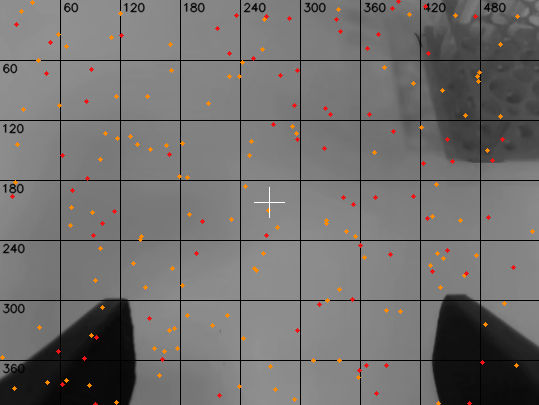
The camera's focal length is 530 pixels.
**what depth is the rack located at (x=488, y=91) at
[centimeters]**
44.4

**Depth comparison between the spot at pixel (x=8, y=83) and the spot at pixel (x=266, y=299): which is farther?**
spot at pixel (x=8, y=83)

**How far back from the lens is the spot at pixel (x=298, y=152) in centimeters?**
46.4

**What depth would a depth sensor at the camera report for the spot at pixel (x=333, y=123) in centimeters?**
48.9

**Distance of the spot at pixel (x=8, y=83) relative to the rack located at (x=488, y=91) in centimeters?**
43.0

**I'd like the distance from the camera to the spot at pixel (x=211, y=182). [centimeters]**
43.8

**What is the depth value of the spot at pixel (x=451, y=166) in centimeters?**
46.4

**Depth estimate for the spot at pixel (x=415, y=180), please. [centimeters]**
45.1

